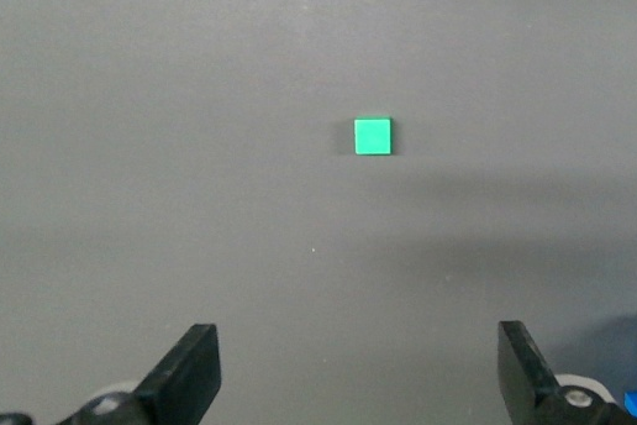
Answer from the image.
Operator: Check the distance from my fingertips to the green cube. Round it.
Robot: 36 cm
